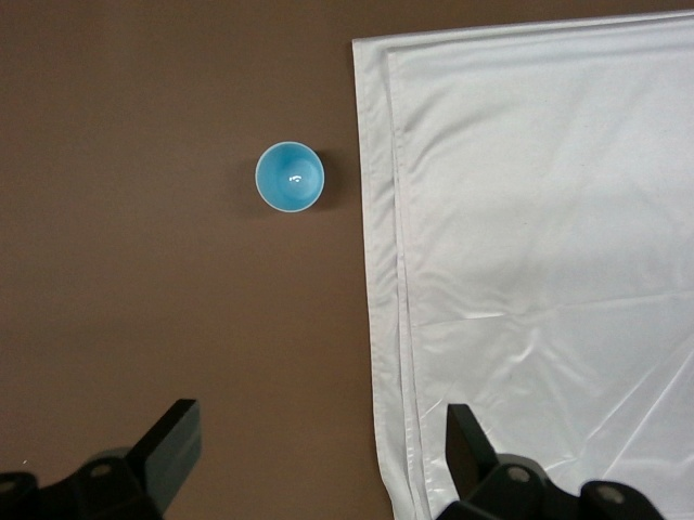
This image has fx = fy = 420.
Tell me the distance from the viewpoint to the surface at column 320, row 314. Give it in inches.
Roughly 22.6 in
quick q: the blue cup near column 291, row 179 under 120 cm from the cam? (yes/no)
Yes
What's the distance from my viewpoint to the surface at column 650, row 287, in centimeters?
Roughly 56.1 cm
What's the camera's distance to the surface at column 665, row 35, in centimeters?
Roughly 50.8 cm
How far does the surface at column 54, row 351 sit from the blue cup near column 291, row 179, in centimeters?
Roughly 41.4 cm
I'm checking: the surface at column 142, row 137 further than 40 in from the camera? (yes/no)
No
